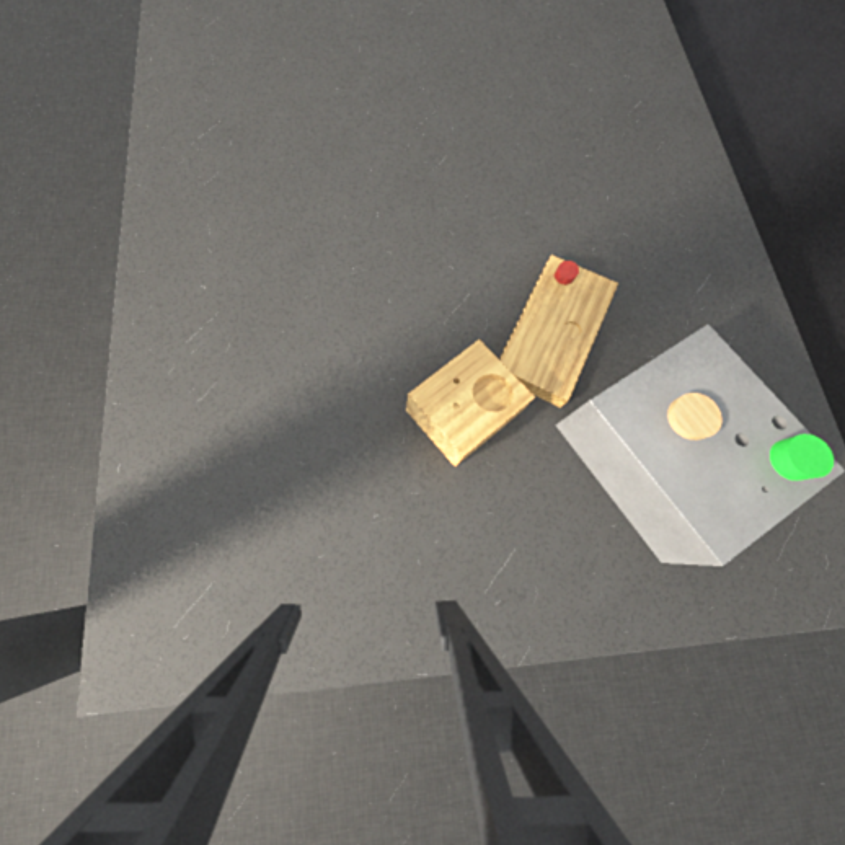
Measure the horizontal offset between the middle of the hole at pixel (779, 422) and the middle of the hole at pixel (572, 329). 17.8 centimetres.
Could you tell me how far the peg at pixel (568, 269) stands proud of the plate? 1.0 centimetres.
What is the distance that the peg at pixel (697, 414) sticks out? 0.7 centimetres.
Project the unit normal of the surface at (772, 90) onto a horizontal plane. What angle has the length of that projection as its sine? 90 degrees.
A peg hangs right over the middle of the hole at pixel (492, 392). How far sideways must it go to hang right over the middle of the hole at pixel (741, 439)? 20.1 centimetres.
